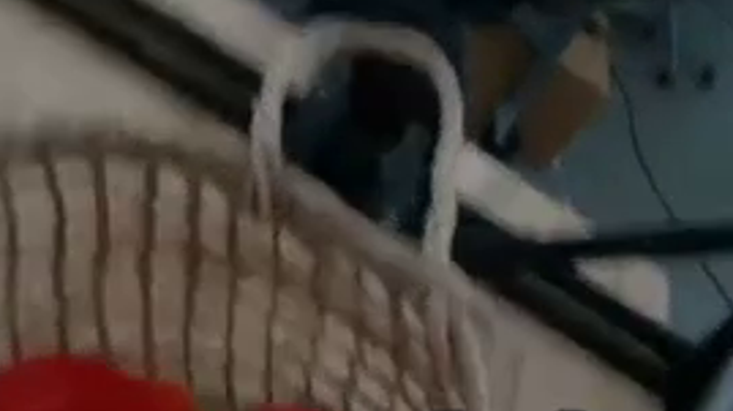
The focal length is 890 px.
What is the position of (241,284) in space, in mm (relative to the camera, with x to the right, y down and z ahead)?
(-66, 43, 480)

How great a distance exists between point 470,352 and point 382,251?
0.212ft

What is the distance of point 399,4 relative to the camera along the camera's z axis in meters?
0.484

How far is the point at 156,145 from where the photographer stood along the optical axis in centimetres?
41.1

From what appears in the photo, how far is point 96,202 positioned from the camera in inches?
16.90

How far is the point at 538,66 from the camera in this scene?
7.592ft

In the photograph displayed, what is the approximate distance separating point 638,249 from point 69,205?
0.427m

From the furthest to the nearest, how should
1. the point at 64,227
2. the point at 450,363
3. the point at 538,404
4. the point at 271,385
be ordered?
the point at 538,404 → the point at 271,385 → the point at 64,227 → the point at 450,363

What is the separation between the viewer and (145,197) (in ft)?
1.427

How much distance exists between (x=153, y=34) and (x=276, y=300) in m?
0.381

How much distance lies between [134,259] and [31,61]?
1.014 ft

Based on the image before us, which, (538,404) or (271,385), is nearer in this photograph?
(271,385)

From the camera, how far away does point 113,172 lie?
418mm

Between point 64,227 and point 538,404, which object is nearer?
point 64,227

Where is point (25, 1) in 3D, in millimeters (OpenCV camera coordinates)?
(-274, -163, 760)

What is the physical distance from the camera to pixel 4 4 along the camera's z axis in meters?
0.745

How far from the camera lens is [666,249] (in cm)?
65.5

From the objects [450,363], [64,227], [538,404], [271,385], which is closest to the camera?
[450,363]

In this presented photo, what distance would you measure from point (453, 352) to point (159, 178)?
0.163 meters

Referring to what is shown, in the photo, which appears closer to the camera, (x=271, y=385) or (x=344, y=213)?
(x=344, y=213)

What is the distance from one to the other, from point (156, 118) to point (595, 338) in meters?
0.412

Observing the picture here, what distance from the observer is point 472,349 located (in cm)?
35.4

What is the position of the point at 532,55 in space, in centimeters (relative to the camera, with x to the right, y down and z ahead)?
(43.3, -38.2, 230.4)
